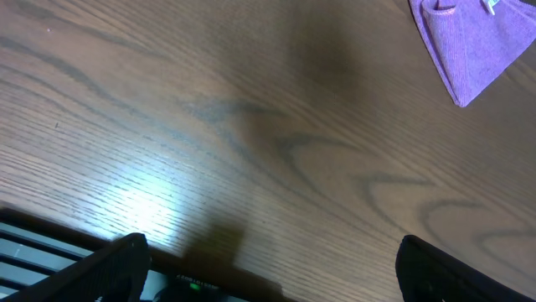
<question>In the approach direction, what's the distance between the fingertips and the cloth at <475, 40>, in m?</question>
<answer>About 0.317 m, forward only.</answer>
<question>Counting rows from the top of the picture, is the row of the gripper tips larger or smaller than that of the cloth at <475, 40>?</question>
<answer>The row number is larger for the gripper tips.</answer>
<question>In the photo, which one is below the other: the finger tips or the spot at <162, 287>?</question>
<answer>In the photo, the spot at <162, 287> is below the finger tips.</answer>
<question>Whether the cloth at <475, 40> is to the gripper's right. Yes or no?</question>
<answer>yes</answer>
